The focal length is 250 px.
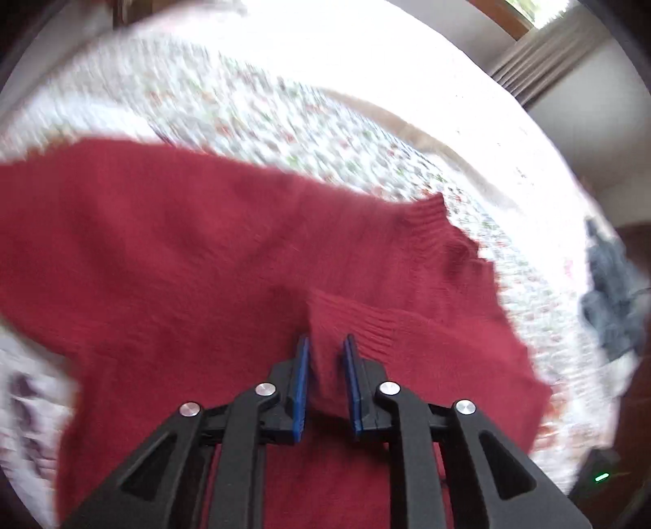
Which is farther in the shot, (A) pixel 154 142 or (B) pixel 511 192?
(B) pixel 511 192

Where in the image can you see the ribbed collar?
(431, 220)

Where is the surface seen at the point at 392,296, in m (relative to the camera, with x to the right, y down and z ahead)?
(0.053, 0.016, 0.193)

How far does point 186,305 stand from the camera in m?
0.133

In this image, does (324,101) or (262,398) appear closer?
(262,398)

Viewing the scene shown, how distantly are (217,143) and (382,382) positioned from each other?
0.213 metres

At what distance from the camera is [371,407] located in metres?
0.074

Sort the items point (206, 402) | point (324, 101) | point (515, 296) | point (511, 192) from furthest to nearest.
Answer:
point (511, 192)
point (515, 296)
point (324, 101)
point (206, 402)

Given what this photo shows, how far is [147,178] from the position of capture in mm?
136

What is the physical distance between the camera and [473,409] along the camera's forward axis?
0.061 metres

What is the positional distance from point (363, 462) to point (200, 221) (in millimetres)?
204

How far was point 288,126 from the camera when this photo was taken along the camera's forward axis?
0.704 feet

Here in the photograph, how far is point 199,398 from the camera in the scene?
0.398 ft

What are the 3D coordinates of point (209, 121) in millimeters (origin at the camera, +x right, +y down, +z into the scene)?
(-107, -142, 179)

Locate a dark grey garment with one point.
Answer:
(610, 293)

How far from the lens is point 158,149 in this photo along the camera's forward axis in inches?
5.70

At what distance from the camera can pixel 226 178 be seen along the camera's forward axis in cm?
16.8

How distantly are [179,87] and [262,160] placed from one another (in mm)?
141

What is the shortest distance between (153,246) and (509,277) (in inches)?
16.14
